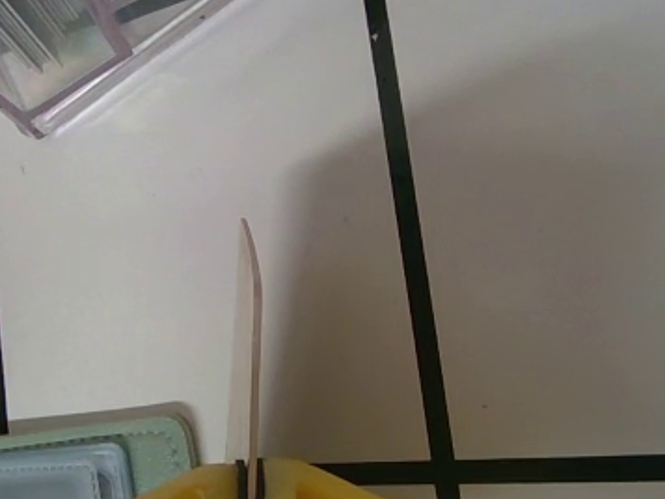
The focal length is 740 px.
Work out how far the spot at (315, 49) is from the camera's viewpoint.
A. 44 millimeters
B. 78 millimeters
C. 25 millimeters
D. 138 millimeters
D.
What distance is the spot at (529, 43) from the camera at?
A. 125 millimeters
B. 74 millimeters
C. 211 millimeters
A.
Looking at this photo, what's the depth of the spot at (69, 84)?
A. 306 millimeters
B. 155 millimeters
B.
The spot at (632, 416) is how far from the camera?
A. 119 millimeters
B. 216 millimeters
A.
